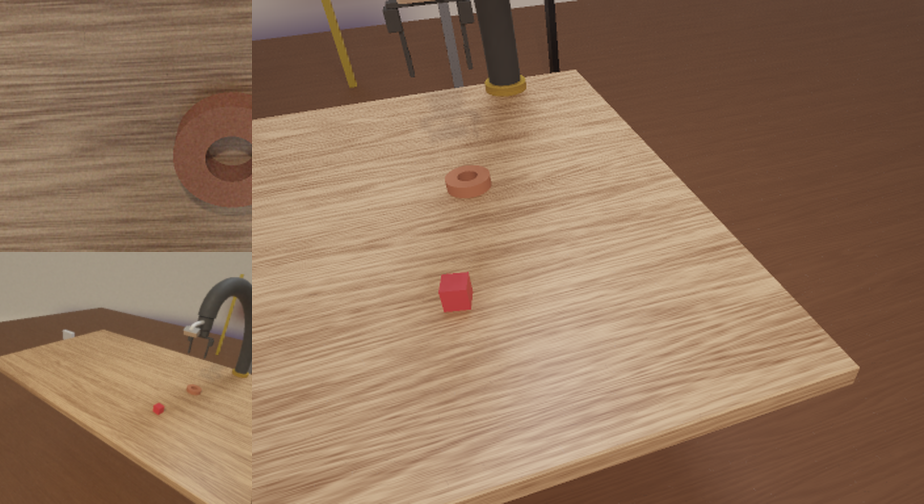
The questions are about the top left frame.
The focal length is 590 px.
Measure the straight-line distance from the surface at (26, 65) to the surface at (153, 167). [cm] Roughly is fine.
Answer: 10 cm
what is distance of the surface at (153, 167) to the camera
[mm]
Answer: 382 mm
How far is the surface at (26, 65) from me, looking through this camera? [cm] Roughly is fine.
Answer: 36 cm
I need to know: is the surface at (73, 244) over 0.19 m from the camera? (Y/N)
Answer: Y
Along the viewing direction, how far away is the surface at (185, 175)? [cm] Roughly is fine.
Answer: 36 cm
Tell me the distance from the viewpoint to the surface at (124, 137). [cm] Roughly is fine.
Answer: 37 cm
